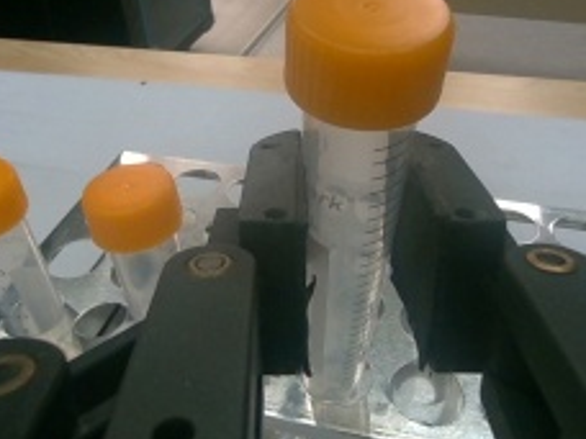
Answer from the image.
### Point (497, 168) or point (327, 237), which one's closer?
A: point (327, 237) B: point (497, 168)
A

### Depth to point (484, 265), please.
A: 150 mm B: 41 mm C: 78 mm D: 289 mm
C

### Point (101, 306) and point (98, 83): which one is nearer to the camera?
A: point (98, 83) B: point (101, 306)
B

### How far away does point (176, 314) sit from the point where this was shot?
A: 66 mm B: 35 mm
A

### How far is point (466, 152) from me, looking through this camera?
A: 347 mm B: 167 mm
A

### Any idea how far point (176, 314) is from point (98, 83)?
A: 49 mm B: 101 mm C: 419 mm D: 205 mm
C

### Distance of point (466, 152) relative to point (497, 168)?
A: 23 mm B: 12 mm
A

